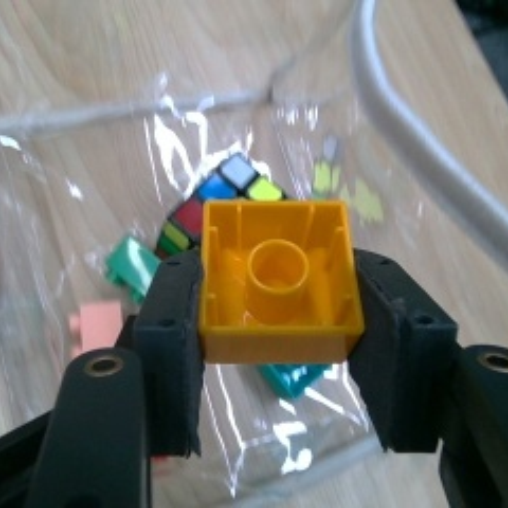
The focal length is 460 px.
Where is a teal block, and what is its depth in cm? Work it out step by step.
Pixel: (132, 263)
Edge pixels: (121, 284), (147, 250)
Apparent size = √((147 - 121)² + (284 - 250)²) = 43 px
Actual size ≈ 2.1 cm
Depth = focal length × actual size / apparent size = 460 × 2.1 / 43 = 22.5 cm
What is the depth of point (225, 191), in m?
0.23
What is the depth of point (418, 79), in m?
0.38
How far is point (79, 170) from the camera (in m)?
0.28
